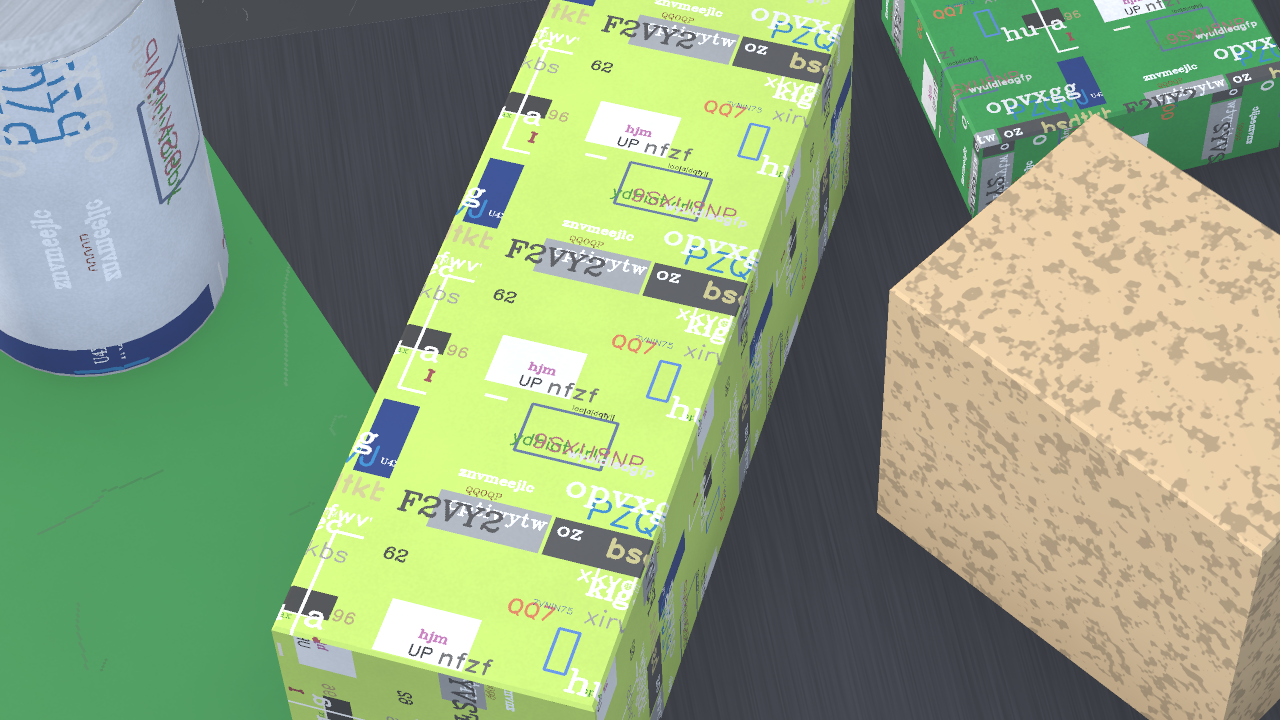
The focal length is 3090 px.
Prompt: So how far away from us is point (471, 316) in this picture?
A. 178.0 cm
B. 43.2 cm
C. 69.3 cm
D. 111.1 cm
Response: C. 69.3 cm

Prompt: Which is closer to where the photo was taken from, point (522, 19) or point (432, 591)?
A. point (522, 19)
B. point (432, 591)
Response: B. point (432, 591)

Prompt: So is point (487, 118) further from the camera than 40 cm, would you say?
A. Yes
B. No
Response: A. Yes

